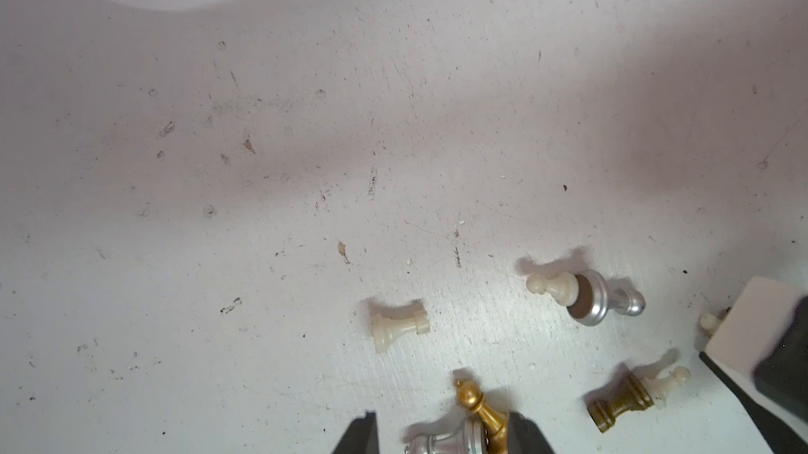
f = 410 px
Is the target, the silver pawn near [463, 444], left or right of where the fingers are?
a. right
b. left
a. right

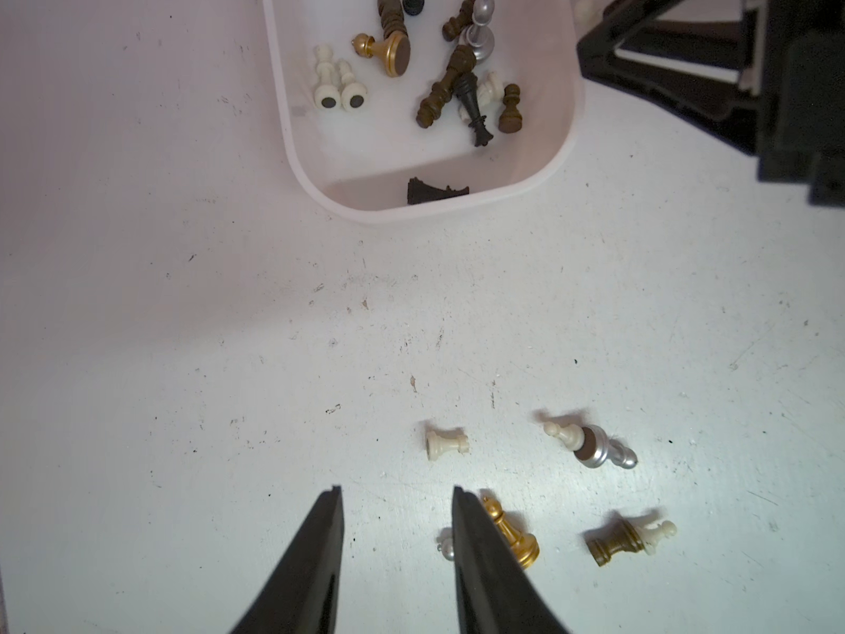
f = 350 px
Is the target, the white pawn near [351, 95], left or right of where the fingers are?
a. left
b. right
a. left

